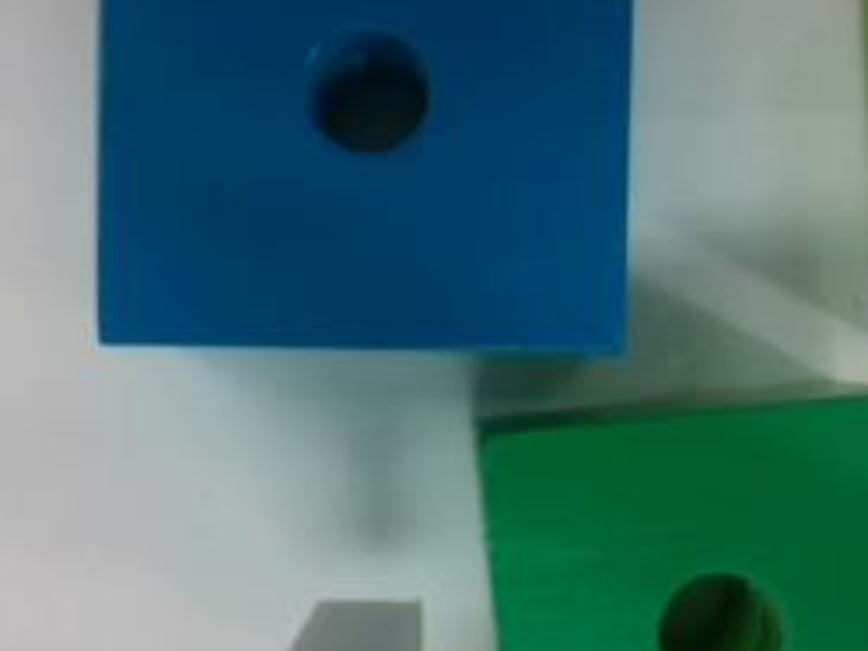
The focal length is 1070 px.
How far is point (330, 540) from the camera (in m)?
0.17
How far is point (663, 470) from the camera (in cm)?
14.3
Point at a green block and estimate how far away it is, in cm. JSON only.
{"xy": [754, 526], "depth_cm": 14.4}
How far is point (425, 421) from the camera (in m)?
0.17
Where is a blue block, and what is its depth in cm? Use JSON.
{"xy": [365, 127], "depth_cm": 16.3}
